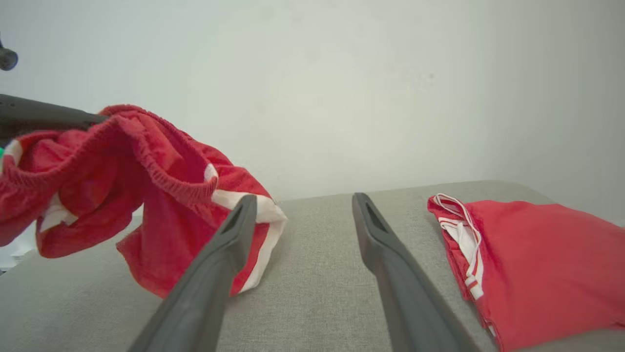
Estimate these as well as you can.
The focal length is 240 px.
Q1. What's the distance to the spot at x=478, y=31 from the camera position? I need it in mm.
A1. 513 millimetres

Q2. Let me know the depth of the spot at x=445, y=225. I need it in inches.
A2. 12.0 inches

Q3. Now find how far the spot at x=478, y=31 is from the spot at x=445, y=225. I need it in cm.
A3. 49.4 centimetres

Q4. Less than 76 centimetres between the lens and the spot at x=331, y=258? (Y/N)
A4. Y

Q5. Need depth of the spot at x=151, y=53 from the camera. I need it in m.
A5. 0.589 metres

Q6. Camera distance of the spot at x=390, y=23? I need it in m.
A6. 0.525 metres

